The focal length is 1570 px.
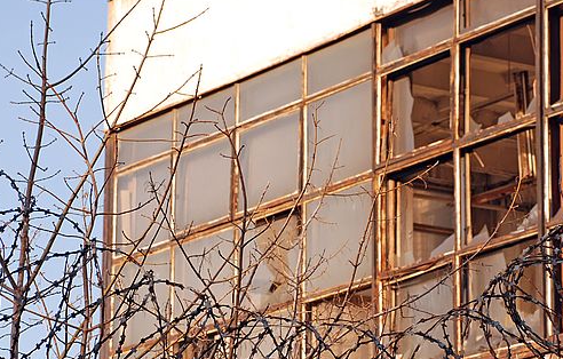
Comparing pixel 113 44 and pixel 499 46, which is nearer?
pixel 499 46

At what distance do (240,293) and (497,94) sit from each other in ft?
14.8

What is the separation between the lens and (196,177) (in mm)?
14543

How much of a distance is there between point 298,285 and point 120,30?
260 inches

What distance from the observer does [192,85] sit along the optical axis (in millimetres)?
14824

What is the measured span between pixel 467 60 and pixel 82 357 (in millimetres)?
6894

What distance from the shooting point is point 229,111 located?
14474 millimetres

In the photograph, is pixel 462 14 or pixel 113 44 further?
pixel 113 44

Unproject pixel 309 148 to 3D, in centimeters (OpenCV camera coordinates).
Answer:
(24, -27, 1347)

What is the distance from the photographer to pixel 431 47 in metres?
12.7

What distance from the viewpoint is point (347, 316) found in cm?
1290

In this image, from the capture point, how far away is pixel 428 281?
1234cm

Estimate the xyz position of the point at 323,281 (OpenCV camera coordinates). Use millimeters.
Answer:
(346, 850, 13031)

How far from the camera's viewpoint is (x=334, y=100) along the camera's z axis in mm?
13448

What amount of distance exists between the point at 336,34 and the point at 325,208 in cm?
153

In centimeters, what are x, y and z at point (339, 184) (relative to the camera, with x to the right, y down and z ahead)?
(48, 4, 1314)

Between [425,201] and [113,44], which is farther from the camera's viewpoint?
[113,44]

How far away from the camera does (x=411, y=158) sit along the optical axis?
1265 centimetres

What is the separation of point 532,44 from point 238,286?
14.8ft

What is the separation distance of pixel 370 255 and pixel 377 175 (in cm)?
66

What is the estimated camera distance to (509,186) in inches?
474
